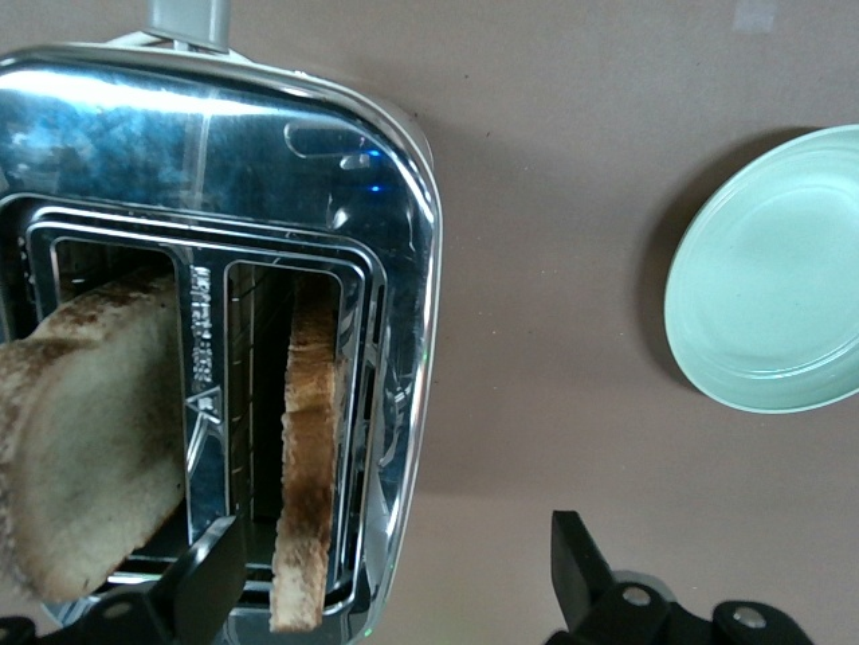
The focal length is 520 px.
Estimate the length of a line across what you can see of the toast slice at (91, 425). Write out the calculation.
Actual span ≈ 10.3 cm
Edges: (91, 292), (91, 590)
Span in the image = 590 - 292 = 298 px
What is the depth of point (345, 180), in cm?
15.1
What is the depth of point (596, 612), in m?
0.100
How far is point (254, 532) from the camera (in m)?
0.219
